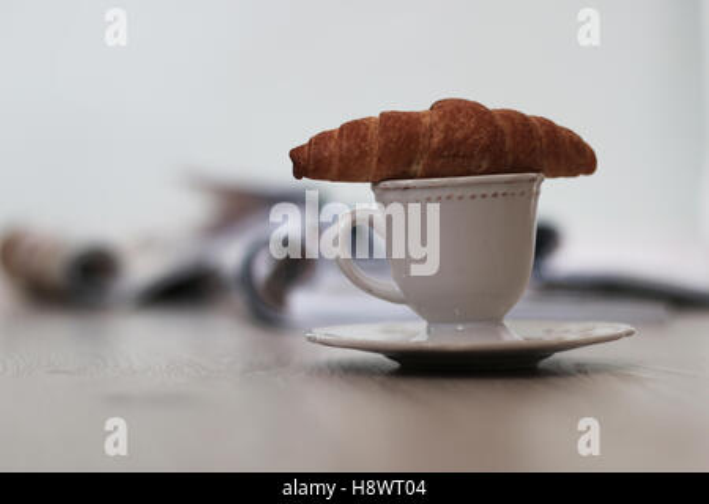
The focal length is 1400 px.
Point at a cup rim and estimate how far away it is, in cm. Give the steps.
Position in the image: (459, 181)
Edge pixels: (372, 185), (542, 177)
Apparent size = √((542 - 372)² + (185 - 177)²) = 170 px
Real size ≈ 7.8 cm
Depth = focal length · real size / apparent size = 1400 · 7.8 / 170 = 64.2 cm
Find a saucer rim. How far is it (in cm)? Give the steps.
Position in the image: (467, 344)
Edge pixels: (309, 340), (637, 331)
Apparent size = √((637 - 309)² + (340 - 331)²) = 328 px
Real size ≈ 15.2 cm
Depth = focal length · real size / apparent size = 1400 · 15.2 / 328 = 64.9 cm
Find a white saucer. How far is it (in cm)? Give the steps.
Position in the image: (467, 345)
Edge pixels: (309, 339), (634, 333)
Apparent size = √((634 - 309)² + (339 - 333)²) = 325 px
Real size ≈ 14.7 cm
Depth = focal length · real size / apparent size = 1400 · 14.7 / 325 = 63.3 cm
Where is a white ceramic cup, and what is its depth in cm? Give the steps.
Position in the image: (464, 251)
Edge pixels: (356, 285), (534, 222)
Apparent size = √((534 - 356)² + (285 - 222)²) = 189 px
Real size ≈ 8.8 cm
Depth = focal length · real size / apparent size = 1400 · 8.8 / 189 = 65.2 cm
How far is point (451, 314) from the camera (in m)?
0.668
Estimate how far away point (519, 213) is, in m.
0.655
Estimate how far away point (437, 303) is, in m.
0.665
